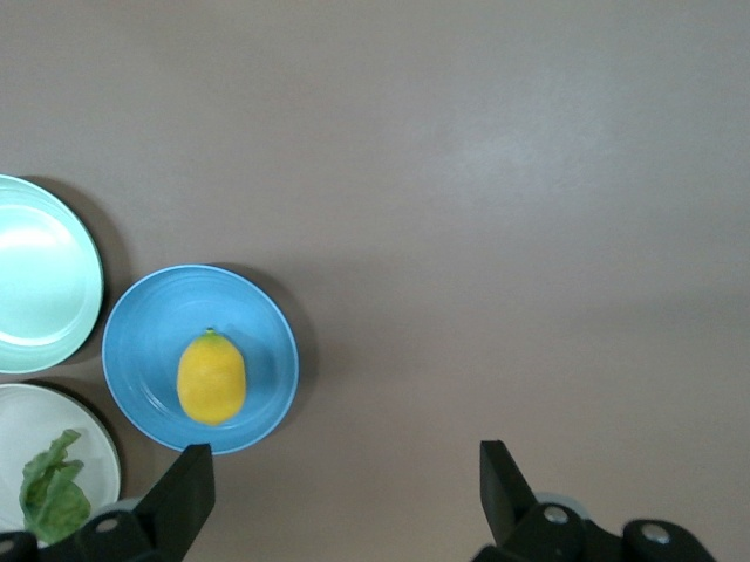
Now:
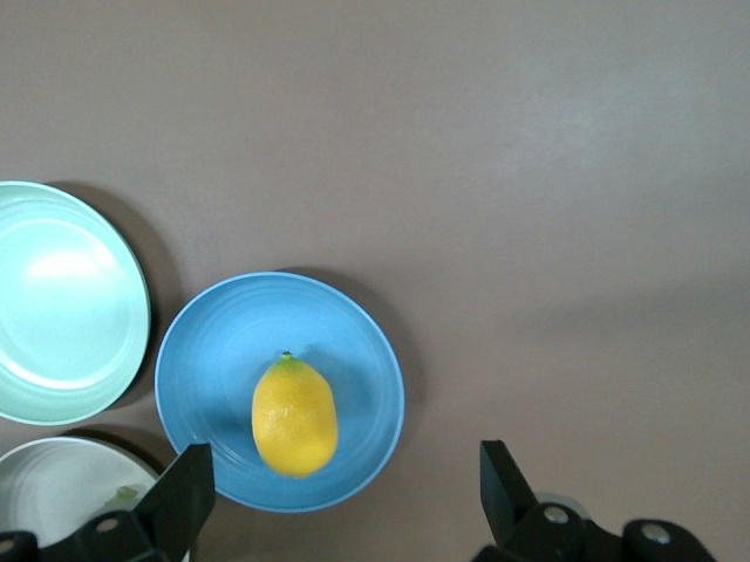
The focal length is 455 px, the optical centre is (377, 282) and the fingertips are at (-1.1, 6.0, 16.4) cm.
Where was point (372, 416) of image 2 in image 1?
[275, 383]
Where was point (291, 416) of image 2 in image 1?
[208, 378]
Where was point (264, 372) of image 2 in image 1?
[190, 342]
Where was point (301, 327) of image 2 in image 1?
[225, 310]
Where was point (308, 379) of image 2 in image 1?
[225, 350]
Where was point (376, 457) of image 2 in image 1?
[274, 416]
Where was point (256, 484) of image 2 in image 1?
[178, 431]
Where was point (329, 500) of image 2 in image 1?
[234, 447]
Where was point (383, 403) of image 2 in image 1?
[284, 373]
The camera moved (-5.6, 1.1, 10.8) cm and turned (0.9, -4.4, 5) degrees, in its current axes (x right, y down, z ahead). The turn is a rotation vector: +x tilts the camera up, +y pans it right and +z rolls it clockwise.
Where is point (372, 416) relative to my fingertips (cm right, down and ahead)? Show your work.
Same point in image 1: (275, 383)
Lens distortion: small
Without the rotation = (275, 383) rotated by (-0.9, 4.4, -5) degrees = (320, 396)
Disparity in x = 320 - 372 = -52 px
Pixels from centre = 320 - 377 = -57 px
Depth = (focal length * move right - pixels from centre * move ahead) / disparity = (455 * (-5.6) - (-57) * 10.8) / (-52) = (-2548 - (-615.6)) / (-52) = -1932.4 / (-52) = 37.2 cm
Right of the camera = (x - centre x) * depth / focal length = (372 - 377) * 37.2 / 455 = -0.4 cm
Down from the camera = (y - centre y) * depth / focal length = (416 - 282) * 37.2 / 455 = 11.0 cm
From the fingertips = (right, down, depth) - fingertips = (-0.4, 11.0, 37.2) - (-1.1, 6.0, 16.4) = (0.7, 5.0, 20.8) cm
Is that point where the fingertips would close? no
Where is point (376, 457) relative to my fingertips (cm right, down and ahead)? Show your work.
Same point in image 1: (274, 416)
Lens distortion: small
Without the rotation = (274, 416) rotated by (-0.9, 4.4, -5) degrees = (322, 429)
Disparity in x = 322 - 376 = -54 px
Pixels from centre = 322 - 377 = -55 px
Depth = (focal length * move right - pixels from centre * move ahead) / disparity = (455 * (-5.6) - (-55) * 10.8) / (-54) = (-2548 - (-594)) / (-54) = -1954 / (-54) = 36.2 cm
Right of the camera = (x - centre x) * depth / focal length = (376 - 377) * 36.2 / 455 = -0.1 cm
Down from the camera = (y - centre y) * depth / focal length = (457 - 282) * 36.2 / 455 = 13.9 cm
From the fingertips = (right, down, depth) - fingertips = (-0.1, 13.9, 36.2) - (-1.1, 6.0, 16.4) = (1.0, 7.9, 19.8) cm
Is that point where the fingertips would close? no
